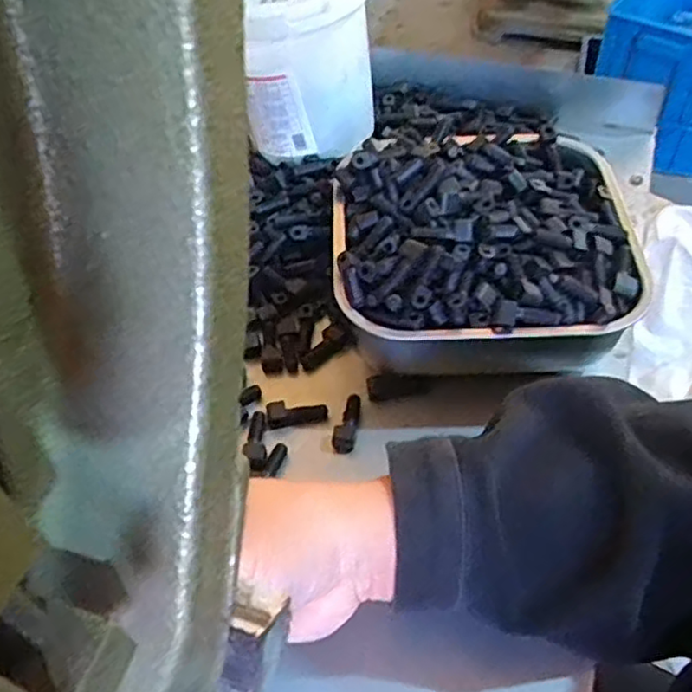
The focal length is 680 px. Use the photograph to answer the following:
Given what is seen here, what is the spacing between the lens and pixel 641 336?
1431mm

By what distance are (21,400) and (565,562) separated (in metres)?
0.229

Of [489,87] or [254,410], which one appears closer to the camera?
[254,410]

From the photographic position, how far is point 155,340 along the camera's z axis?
0.110 metres

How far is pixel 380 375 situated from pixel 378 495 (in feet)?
0.461

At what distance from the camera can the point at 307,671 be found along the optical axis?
12.34 inches

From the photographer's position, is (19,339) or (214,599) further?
(214,599)

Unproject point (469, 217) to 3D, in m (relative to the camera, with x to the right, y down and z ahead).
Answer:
(0.071, -0.073, 0.395)

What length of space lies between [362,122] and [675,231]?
115.6 centimetres

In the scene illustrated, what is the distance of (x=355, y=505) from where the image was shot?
27.5cm

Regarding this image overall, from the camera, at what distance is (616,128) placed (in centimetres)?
57.7

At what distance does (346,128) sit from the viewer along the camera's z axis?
538mm

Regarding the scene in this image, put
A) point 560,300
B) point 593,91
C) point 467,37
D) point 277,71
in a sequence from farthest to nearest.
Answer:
point 467,37 > point 593,91 > point 277,71 > point 560,300

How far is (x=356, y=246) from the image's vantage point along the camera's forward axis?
1.356ft

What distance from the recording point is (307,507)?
0.880ft

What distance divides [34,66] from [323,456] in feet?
1.033

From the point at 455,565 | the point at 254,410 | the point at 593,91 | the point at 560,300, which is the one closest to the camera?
the point at 455,565

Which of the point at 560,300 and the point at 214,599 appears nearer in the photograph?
the point at 214,599

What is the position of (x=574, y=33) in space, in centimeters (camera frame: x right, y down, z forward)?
(71.5, -97.7, 218.2)

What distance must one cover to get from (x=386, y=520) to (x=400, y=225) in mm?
193

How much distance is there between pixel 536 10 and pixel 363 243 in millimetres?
2369

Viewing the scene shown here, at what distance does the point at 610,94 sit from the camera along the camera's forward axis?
579 mm

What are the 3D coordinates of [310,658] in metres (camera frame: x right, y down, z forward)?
(-0.017, 0.147, 0.315)
